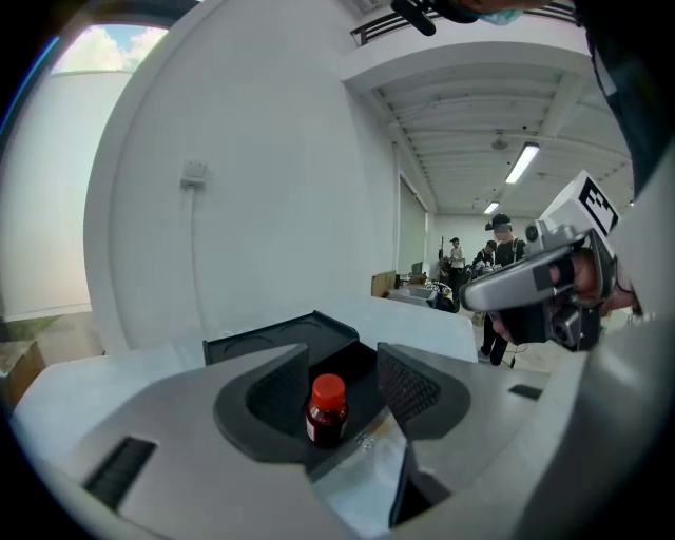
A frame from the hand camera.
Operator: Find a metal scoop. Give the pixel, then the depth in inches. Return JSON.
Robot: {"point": null, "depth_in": null}
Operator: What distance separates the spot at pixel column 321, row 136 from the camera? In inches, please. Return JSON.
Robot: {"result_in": 32.3}
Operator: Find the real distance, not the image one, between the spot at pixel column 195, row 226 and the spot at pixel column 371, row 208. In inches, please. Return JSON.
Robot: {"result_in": 52.1}
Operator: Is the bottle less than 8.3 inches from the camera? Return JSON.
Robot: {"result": true}
